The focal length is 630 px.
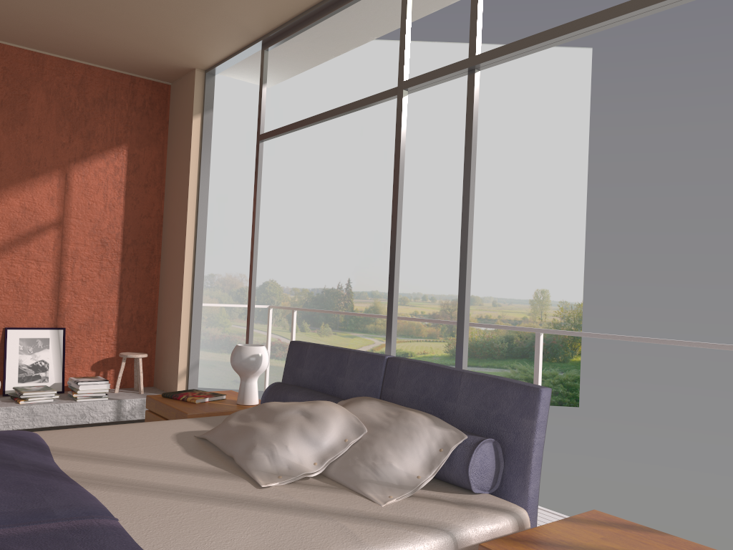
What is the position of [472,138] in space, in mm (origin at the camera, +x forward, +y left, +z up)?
(3138, -522, 674)

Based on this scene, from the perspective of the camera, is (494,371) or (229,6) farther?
(494,371)

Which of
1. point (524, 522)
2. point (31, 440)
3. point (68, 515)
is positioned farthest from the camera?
point (31, 440)

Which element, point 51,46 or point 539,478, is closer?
point 539,478

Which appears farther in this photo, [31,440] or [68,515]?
[31,440]

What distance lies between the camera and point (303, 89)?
22.7 m

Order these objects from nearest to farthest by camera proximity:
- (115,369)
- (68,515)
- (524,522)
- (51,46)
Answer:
1. (68,515)
2. (524,522)
3. (51,46)
4. (115,369)

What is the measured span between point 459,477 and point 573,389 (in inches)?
842

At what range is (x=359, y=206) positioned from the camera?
22.6 metres

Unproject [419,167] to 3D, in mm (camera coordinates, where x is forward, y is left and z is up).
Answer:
(22552, -1895, 3827)

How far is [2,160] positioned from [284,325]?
1749 cm

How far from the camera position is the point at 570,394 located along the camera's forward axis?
2216 cm

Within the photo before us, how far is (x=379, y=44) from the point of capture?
22.7 meters

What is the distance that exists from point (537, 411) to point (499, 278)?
2057 cm

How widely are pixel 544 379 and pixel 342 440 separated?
21068 mm

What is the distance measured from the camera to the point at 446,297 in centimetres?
2237

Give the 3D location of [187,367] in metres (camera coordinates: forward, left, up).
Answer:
(5.58, 1.57, -0.81)

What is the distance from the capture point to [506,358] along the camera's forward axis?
22248 mm

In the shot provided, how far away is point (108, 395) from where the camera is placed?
5392mm

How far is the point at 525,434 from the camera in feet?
7.24

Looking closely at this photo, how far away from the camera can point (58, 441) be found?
260cm

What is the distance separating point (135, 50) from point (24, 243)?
1.85 m

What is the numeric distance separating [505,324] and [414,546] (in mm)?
21114
